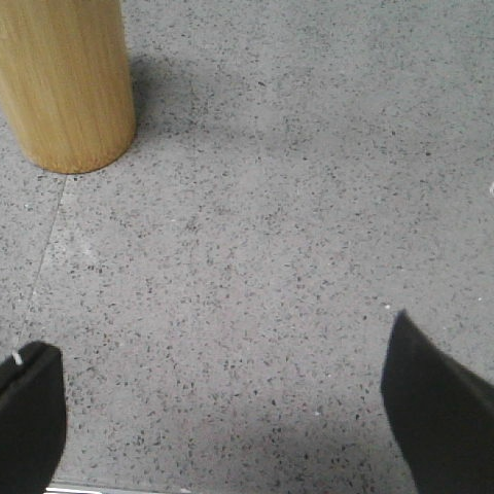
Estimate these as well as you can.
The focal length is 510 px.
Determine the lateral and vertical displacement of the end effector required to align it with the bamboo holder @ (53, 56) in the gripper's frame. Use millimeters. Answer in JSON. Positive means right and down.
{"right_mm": -82, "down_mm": -65}
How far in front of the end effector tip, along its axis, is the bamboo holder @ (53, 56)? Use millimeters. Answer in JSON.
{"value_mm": 166}
